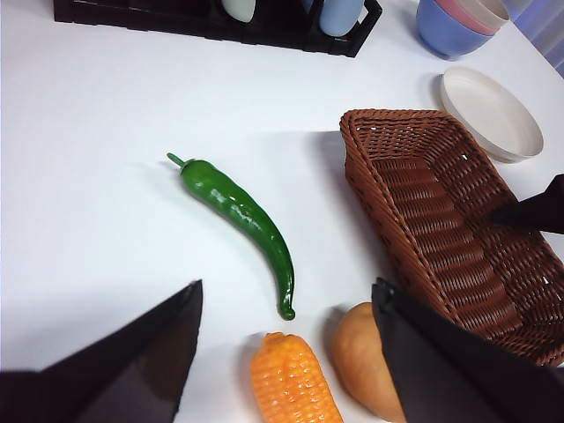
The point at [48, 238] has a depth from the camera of 0.302 m.
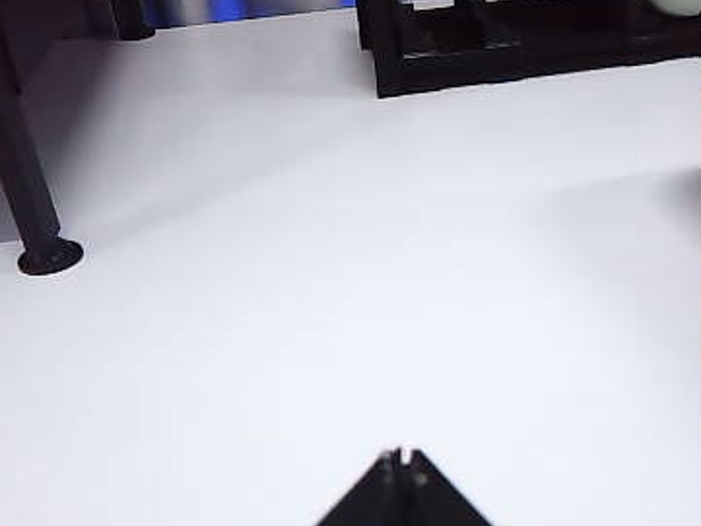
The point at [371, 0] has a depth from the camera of 0.543 m.
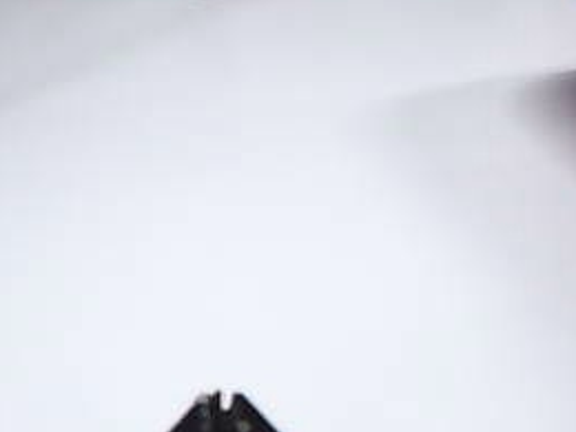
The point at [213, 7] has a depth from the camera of 0.539 m.
